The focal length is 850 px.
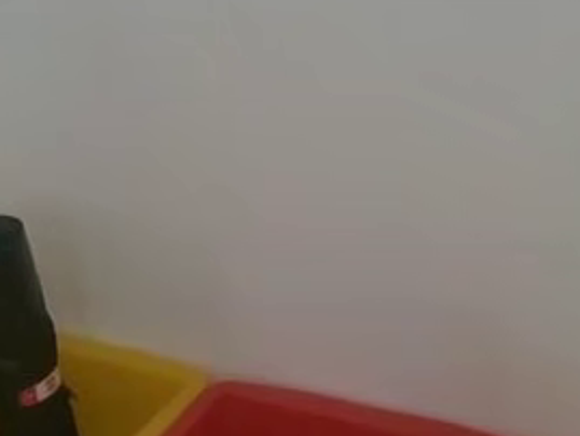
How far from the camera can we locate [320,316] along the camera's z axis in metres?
0.407

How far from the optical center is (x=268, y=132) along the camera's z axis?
379 mm

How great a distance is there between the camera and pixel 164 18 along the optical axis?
1.238 ft

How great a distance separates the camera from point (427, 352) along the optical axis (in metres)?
0.390

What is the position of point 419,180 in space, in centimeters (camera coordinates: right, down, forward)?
(5.3, -1.5, 35.8)

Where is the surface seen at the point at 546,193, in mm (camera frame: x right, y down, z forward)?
(100, -9, 338)

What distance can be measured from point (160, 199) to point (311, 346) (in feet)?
0.340

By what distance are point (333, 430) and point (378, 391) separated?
2.9 cm

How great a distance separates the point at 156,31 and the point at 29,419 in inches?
8.01

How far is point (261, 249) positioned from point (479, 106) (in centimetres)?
12.5

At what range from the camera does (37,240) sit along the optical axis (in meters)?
0.469

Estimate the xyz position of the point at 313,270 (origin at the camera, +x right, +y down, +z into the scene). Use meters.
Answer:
(0.011, 0.026, 0.398)

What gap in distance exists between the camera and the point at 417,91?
1.126ft

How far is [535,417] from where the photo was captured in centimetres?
37.9

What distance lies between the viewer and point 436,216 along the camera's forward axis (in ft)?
1.184

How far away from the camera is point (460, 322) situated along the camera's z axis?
1.235 feet
